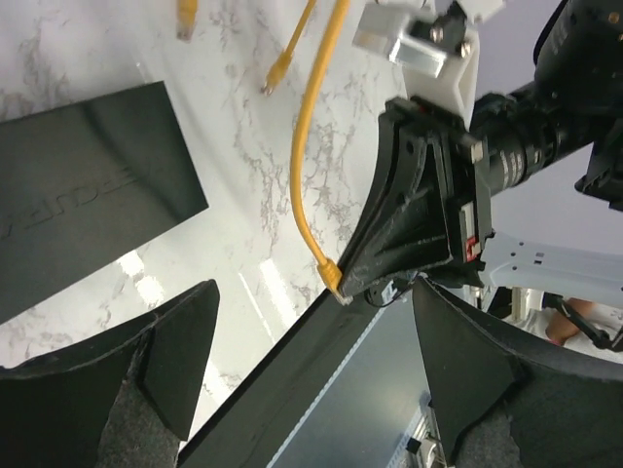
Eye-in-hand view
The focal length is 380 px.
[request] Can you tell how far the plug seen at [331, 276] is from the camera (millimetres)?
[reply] Around 257mm.
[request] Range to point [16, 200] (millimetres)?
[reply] Roughly 211mm.
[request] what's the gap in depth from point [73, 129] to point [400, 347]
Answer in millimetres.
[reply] 474mm, approximately.
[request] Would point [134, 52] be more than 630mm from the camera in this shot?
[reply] Nope.
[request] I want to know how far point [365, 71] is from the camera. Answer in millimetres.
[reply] I'd say 487mm.
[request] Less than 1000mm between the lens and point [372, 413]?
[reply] Yep.
